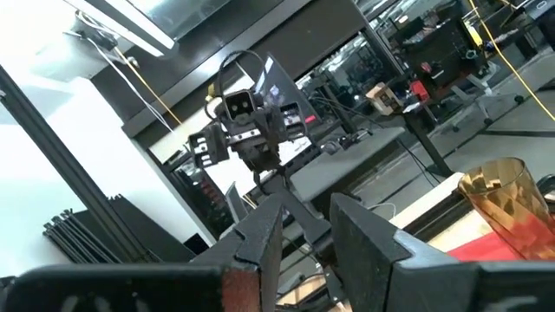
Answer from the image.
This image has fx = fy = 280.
Input: Between the spot at pixel (451,134) and the spot at pixel (352,165), which is at greater depth?
Output: the spot at pixel (451,134)
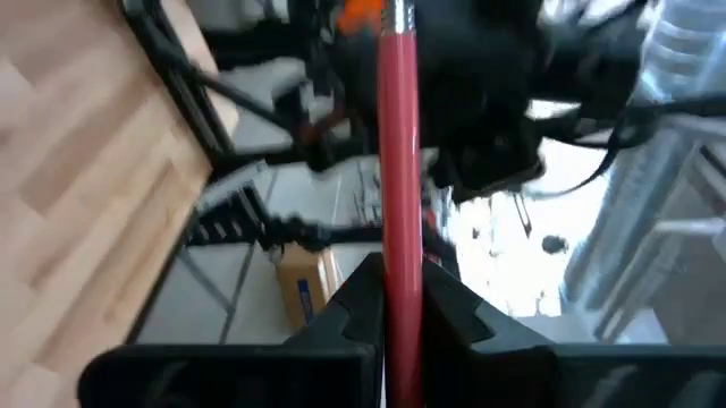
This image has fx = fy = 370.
Input: Between the spot at pixel (365,93) and the spot at pixel (660,160), which is at greater depth?
Output: the spot at pixel (660,160)
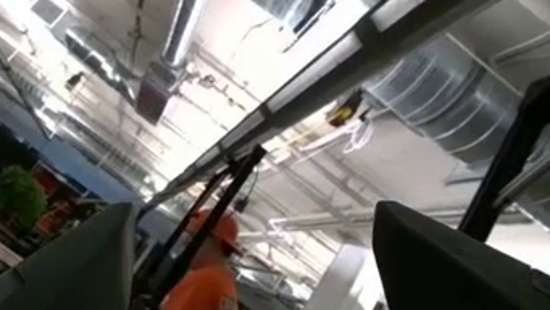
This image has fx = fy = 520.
Input: Between the spot at pixel (36,73) and the spot at pixel (423,262), which is at greater depth?
Output: the spot at pixel (36,73)
